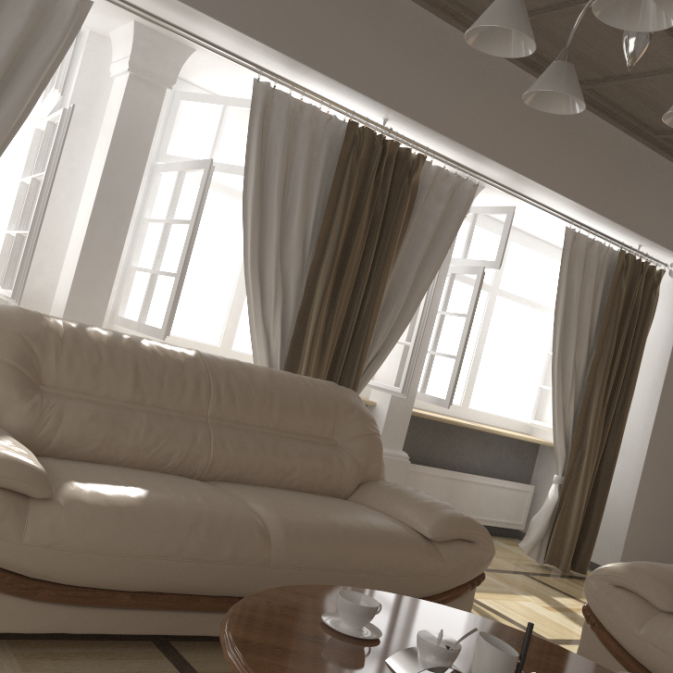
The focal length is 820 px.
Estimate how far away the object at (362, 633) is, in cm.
196.1
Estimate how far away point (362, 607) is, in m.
1.931
